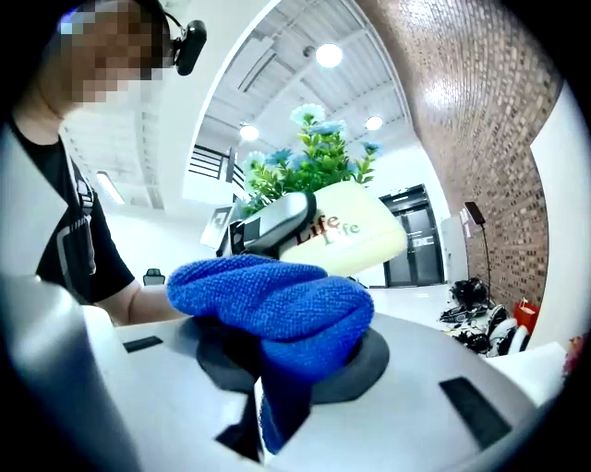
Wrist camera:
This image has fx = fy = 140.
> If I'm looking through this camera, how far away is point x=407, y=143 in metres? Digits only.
3.81
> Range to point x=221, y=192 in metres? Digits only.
2.91
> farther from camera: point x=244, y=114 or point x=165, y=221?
point x=244, y=114
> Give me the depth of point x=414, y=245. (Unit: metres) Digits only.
3.81
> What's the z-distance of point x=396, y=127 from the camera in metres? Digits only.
3.99
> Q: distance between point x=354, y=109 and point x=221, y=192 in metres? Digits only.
4.96
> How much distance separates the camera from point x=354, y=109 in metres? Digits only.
3.59
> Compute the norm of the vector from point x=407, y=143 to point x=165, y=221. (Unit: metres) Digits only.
8.27
